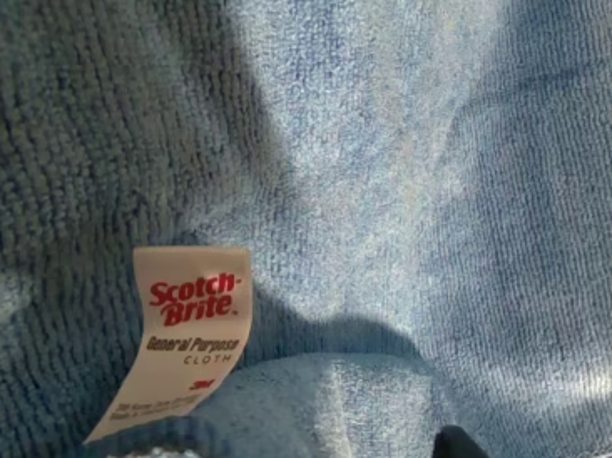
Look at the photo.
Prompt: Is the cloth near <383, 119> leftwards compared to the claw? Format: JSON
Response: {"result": false}

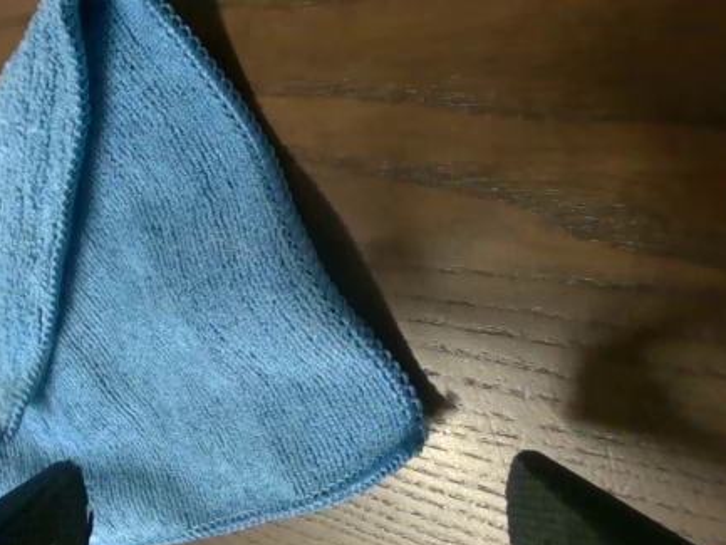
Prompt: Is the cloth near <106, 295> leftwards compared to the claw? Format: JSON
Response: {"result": true}

